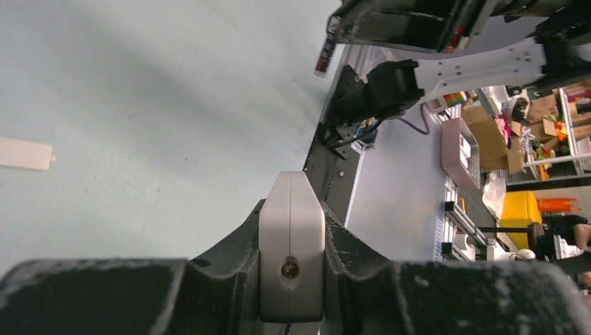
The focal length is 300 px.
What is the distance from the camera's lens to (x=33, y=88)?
0.893ft

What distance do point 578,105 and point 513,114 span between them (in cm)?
107.6

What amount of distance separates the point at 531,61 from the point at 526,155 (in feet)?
12.712

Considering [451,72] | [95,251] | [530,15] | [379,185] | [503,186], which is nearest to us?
[530,15]

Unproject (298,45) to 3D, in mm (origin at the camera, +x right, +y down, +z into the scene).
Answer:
(1, -218, 535)

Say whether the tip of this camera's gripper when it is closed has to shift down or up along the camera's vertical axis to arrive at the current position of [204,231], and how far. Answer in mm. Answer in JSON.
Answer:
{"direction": "down", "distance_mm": 57}

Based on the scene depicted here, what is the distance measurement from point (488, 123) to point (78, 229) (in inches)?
133.53

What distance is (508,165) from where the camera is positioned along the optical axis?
3372 millimetres

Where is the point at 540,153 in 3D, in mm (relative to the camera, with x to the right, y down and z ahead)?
(2905, -167, 3552)

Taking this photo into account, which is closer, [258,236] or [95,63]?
[258,236]

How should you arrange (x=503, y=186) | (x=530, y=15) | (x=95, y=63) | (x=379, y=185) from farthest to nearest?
1. (x=503, y=186)
2. (x=379, y=185)
3. (x=95, y=63)
4. (x=530, y=15)

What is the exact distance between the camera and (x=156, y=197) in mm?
328

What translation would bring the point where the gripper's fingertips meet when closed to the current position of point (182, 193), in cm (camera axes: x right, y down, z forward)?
(-13.2, 1.1, 20.0)

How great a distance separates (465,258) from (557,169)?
371.8 cm

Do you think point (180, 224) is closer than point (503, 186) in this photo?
Yes

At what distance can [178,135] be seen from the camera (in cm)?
35.8

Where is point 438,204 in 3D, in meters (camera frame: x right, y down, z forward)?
(0.384, 0.101, 0.813)

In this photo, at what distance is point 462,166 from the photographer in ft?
2.781

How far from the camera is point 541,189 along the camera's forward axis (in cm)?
361.9

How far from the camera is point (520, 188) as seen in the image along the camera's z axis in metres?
3.729

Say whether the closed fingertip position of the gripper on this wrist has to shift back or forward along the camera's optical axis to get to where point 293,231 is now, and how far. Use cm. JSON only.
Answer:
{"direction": "back", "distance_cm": 6.3}

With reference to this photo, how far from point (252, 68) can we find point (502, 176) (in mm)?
4319

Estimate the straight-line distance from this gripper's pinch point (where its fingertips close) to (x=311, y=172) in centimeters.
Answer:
35.1

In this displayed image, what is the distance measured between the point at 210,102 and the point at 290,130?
0.459 feet

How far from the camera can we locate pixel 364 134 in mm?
561

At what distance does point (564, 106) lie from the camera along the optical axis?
3.480m

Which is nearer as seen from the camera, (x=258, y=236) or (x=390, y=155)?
(x=258, y=236)
